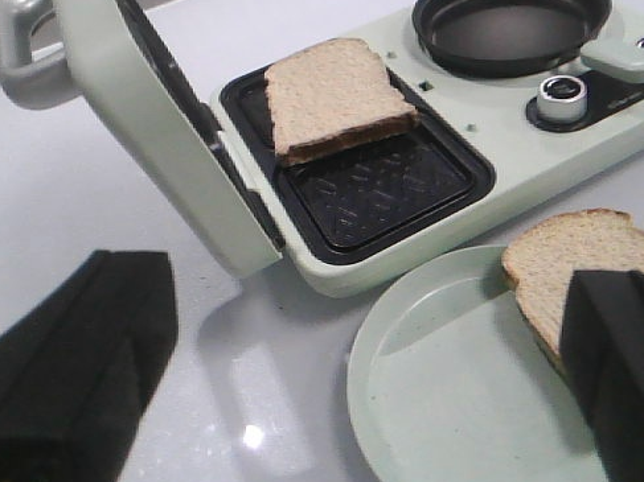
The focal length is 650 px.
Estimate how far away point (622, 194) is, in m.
0.484
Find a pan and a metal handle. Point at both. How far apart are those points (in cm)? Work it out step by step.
Pan: pixel (515, 17), depth ~ 58.2 cm
Metal handle: pixel (41, 83), depth ~ 30.4 cm
Gap across the image ~ 29.6 cm
Depth gap = 58.2 - 30.4 = 27.8 cm
Distance = sqrt(gap across the image**2 + depth gap**2) = sqrt(29.6**2 + 27.8**2) = 40.6 cm
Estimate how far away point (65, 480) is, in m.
0.069
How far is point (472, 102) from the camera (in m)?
0.496
